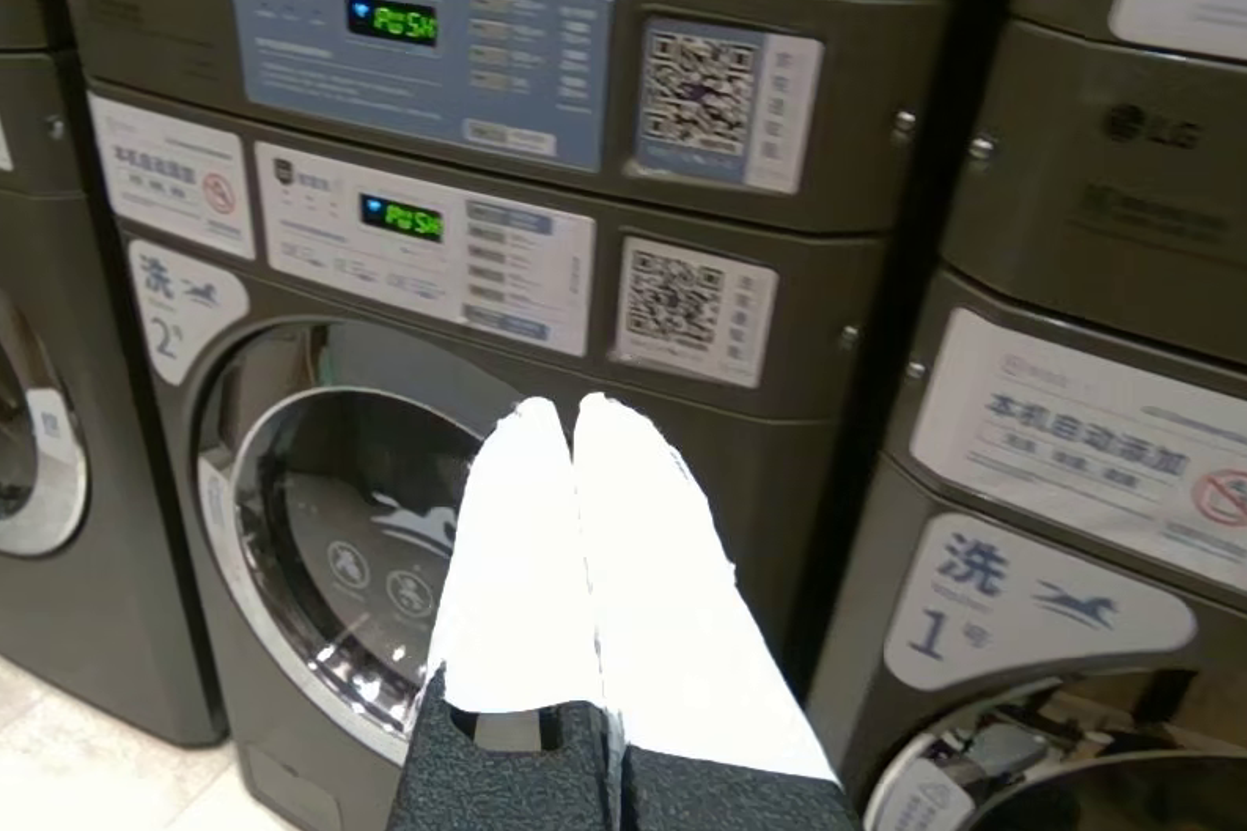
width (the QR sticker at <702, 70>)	6.3 centimeters.
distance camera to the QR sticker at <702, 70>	57.9 centimeters.
